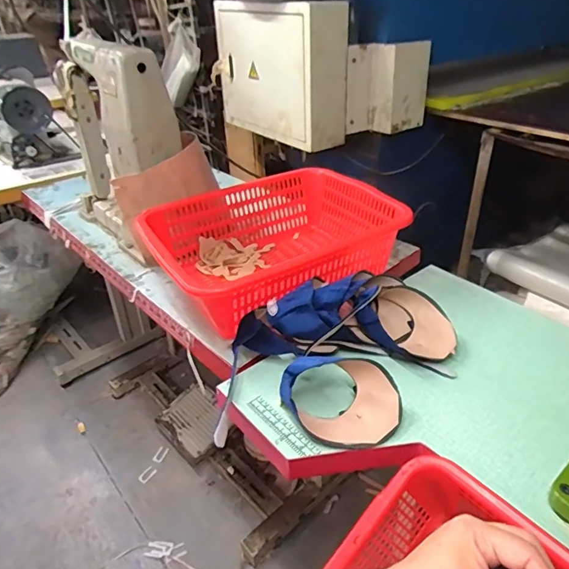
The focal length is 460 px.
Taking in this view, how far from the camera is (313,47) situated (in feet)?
3.85

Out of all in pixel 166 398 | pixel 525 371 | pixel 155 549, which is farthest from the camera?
pixel 166 398

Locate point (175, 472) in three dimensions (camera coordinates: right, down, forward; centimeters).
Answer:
(-31.4, 54.4, 136.7)

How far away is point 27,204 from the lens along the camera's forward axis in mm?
1269

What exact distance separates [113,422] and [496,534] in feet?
4.84

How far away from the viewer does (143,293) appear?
33.94 inches

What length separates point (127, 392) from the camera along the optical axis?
5.276ft

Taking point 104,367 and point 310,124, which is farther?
point 104,367

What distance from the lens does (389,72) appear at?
1.25 meters

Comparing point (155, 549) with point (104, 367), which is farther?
point (104, 367)

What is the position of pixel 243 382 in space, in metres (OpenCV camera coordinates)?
(-0.056, 0.137, 0.649)

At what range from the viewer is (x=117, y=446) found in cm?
149.2

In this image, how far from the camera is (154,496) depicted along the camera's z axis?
4.365 ft

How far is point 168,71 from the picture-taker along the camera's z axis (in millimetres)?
2438

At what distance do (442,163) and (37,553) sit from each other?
1.64m

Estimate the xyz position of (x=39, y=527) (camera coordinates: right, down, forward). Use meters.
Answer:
(-0.640, 0.637, 1.262)

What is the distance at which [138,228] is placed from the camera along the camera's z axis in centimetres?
86.6

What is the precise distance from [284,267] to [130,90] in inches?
16.36

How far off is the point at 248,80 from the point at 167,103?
0.64 meters

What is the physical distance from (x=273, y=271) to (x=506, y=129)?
3.060 feet

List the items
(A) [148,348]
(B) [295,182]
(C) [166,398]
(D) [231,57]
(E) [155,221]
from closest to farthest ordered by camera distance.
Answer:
1. (E) [155,221]
2. (B) [295,182]
3. (D) [231,57]
4. (C) [166,398]
5. (A) [148,348]

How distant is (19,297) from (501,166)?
200.9 centimetres

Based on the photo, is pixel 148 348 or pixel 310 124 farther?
pixel 148 348
